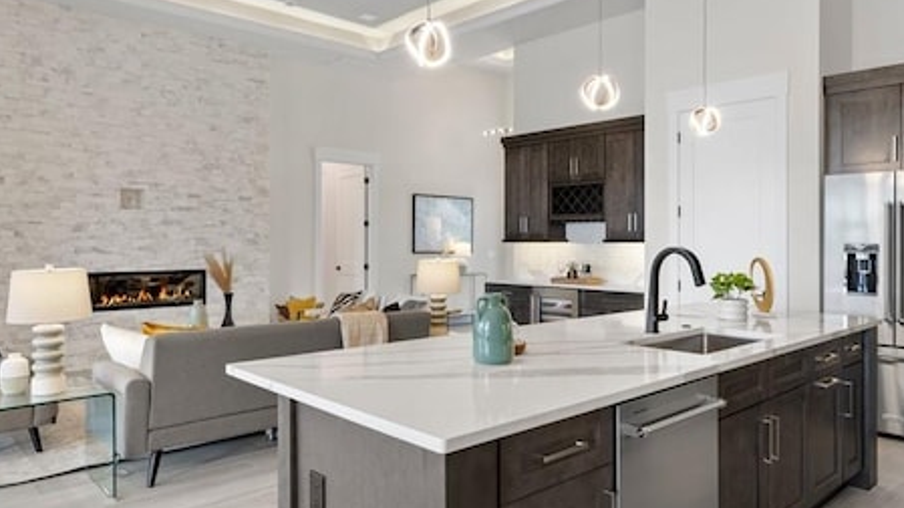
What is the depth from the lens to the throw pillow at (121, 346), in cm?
405.1
